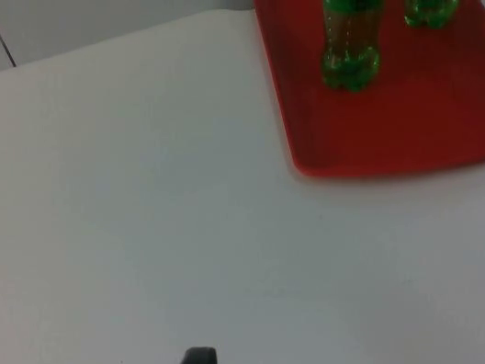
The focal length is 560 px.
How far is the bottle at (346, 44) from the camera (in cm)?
58.2
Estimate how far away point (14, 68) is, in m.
0.724
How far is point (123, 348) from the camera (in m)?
0.455
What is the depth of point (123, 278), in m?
0.497
